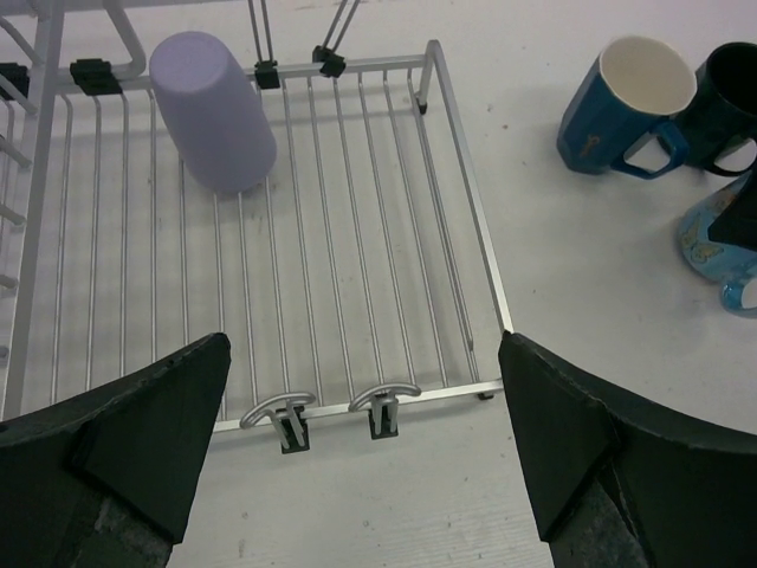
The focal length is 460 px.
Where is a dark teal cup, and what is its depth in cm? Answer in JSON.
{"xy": [640, 83], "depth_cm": 37.5}
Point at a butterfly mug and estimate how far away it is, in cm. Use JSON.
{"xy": [729, 265], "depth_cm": 39.9}
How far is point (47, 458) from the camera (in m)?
0.08
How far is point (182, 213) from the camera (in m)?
0.42
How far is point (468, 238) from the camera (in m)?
0.44
